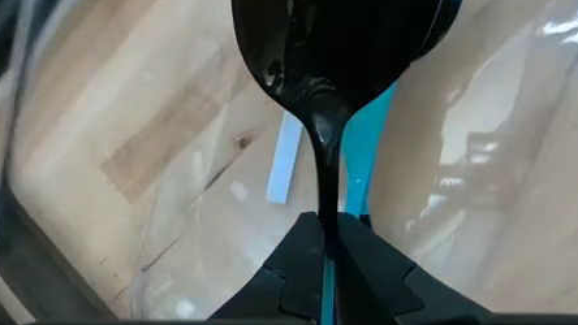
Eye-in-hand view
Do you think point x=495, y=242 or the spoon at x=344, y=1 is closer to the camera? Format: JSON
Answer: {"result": "spoon at x=344, y=1"}
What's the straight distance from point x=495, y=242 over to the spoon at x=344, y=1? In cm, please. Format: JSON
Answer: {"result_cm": 12.4}
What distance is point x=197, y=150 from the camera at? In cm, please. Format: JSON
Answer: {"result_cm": 19.1}
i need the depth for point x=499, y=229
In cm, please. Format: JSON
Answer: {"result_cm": 16.7}
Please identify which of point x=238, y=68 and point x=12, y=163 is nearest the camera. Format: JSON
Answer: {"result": "point x=238, y=68"}
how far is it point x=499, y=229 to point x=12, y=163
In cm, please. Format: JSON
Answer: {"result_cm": 23.1}
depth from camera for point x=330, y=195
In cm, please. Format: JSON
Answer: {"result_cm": 10.0}
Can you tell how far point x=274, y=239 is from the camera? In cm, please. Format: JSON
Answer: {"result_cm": 18.9}
